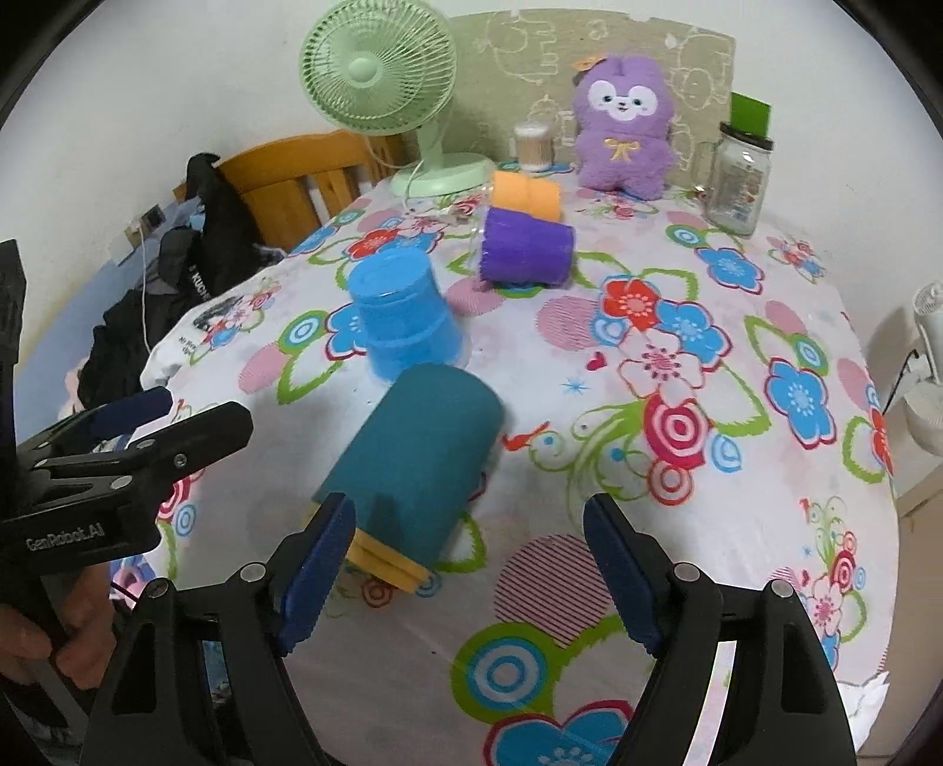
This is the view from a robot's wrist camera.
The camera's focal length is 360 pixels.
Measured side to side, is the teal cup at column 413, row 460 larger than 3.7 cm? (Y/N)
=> Y
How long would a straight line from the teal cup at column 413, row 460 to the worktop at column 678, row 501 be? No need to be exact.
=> Around 15 cm
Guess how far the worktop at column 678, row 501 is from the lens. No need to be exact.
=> Around 17 cm
